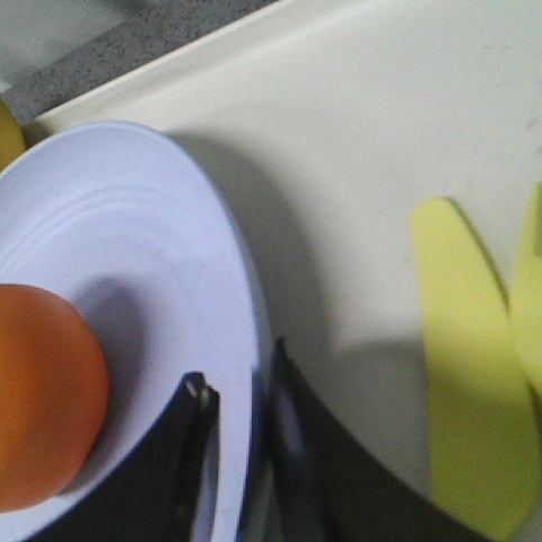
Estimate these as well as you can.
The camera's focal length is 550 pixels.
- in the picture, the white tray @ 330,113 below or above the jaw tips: above
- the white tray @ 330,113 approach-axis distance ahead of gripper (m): 0.085
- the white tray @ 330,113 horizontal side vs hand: right
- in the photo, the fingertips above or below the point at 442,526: above
